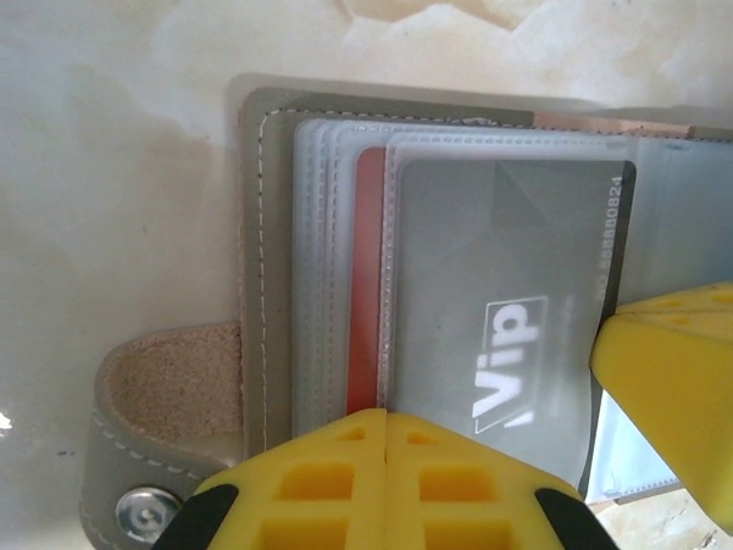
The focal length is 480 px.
From the tips of the fingers, how far forward along the approach axis is the card holder @ (262,271)?

0.008 m

Is it an upward or downward move in the gripper's image to point at the card holder @ (262,271)?

up

What's the left-right separation from the fingertips to the card holder @ (262,271)?

left: 0.022 m

